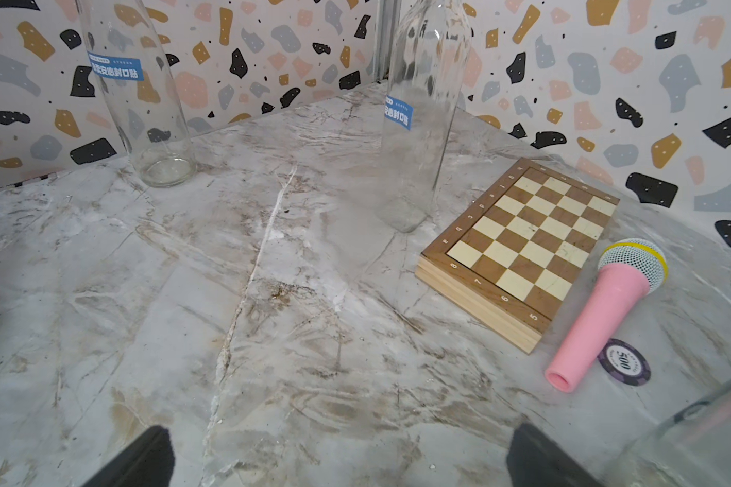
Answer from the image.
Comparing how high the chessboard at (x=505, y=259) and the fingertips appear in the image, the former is higher.
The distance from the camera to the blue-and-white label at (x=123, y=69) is 34.8 cm.
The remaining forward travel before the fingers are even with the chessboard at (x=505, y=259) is 23.1 cm.
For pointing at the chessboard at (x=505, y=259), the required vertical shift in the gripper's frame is down.
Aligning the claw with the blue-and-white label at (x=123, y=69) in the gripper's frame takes 22.2 cm to the left and 8.1 cm up.
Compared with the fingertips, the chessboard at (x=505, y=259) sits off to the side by 15.5 cm to the right.
